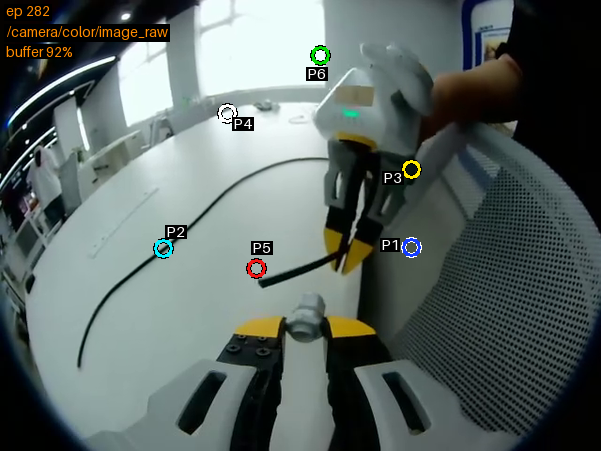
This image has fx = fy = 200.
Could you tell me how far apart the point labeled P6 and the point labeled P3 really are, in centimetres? 228.2 cm
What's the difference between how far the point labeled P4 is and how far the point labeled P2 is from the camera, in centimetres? 116.6 cm
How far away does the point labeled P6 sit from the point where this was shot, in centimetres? 154.8 cm
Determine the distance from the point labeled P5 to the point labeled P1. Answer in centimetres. 21.2 cm
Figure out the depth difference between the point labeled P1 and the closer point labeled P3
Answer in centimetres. 8.3 cm
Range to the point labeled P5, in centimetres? 27.3 cm
